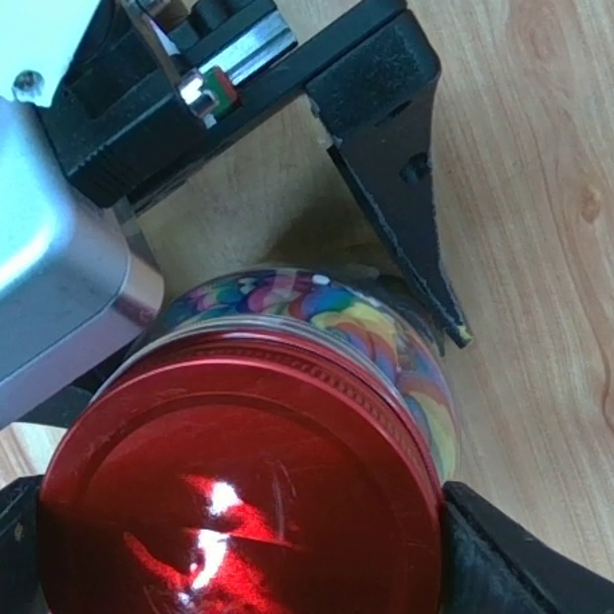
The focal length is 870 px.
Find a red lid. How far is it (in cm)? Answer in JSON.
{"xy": [240, 491], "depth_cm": 12.4}
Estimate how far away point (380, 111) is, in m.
0.155
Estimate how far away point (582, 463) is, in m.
0.259
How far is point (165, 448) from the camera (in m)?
0.126
